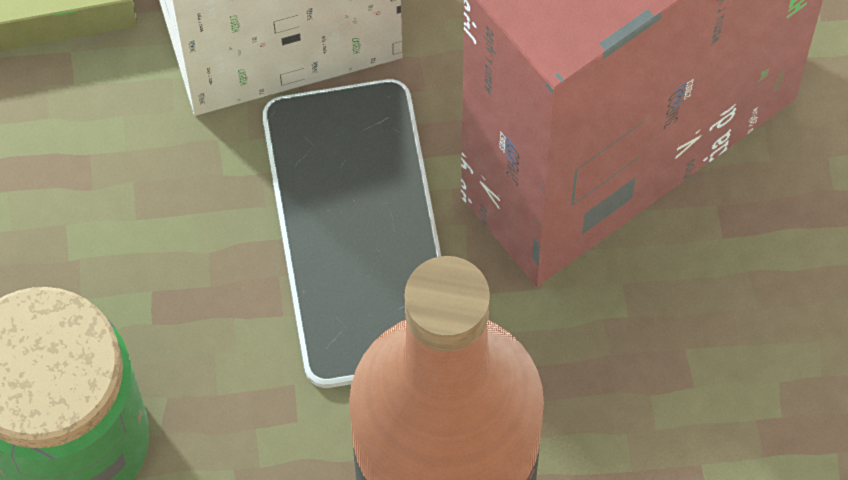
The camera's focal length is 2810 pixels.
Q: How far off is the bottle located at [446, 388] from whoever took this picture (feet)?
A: Approximately 3.4 ft
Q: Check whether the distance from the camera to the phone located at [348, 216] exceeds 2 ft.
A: Yes
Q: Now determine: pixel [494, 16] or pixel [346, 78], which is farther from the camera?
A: Pixel [346, 78]
